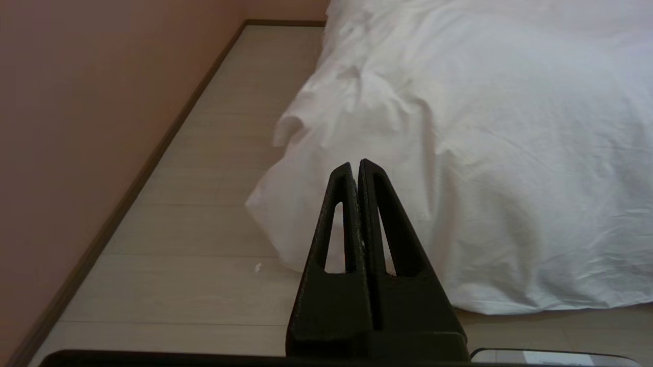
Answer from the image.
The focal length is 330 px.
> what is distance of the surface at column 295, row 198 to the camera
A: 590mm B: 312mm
A
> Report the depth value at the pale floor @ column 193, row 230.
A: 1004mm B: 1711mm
A
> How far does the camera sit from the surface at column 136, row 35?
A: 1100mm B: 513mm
A
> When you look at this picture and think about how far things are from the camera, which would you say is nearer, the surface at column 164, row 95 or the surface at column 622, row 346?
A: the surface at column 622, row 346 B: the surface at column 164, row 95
A
